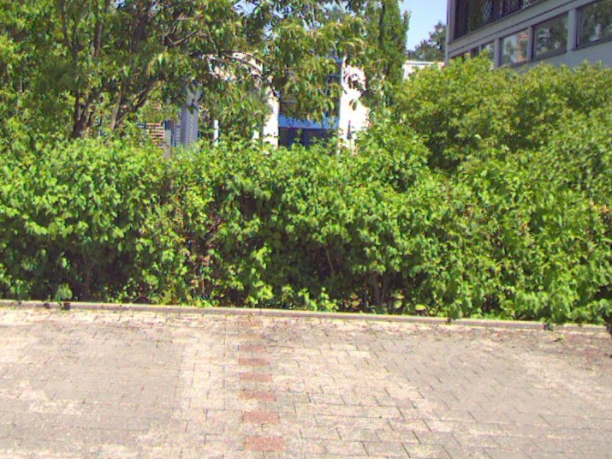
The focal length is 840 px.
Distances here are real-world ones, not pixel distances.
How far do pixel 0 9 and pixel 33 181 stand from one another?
2.26m

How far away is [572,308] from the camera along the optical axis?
25.4 feet

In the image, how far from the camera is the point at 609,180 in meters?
8.39

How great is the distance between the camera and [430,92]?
69.5ft

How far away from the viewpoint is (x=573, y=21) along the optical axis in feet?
69.4

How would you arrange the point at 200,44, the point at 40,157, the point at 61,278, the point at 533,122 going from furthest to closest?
1. the point at 533,122
2. the point at 200,44
3. the point at 61,278
4. the point at 40,157

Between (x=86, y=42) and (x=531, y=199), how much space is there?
5364mm

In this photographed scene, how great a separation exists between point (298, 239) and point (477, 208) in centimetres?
174

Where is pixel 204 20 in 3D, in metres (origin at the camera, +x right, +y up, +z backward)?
(-1.20, 2.35, -9.69)

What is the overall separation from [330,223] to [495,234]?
62.2 inches

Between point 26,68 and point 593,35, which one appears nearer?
point 26,68

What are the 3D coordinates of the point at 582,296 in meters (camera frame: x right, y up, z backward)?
(2.41, -0.55, -8.09)

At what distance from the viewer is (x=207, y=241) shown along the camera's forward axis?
7922 millimetres

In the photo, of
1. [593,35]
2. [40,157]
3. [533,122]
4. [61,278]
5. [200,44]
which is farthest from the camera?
[593,35]

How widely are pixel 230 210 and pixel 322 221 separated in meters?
0.88

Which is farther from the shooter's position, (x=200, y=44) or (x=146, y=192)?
(x=200, y=44)

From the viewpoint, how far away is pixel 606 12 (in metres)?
21.1

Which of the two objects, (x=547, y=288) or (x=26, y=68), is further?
(x=26, y=68)

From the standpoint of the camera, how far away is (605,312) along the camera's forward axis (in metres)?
8.38

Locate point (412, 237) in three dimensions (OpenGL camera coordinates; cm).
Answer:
(89, -6, -762)

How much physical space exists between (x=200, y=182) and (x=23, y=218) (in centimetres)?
166

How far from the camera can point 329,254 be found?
7.81 metres

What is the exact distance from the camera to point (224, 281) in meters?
7.65
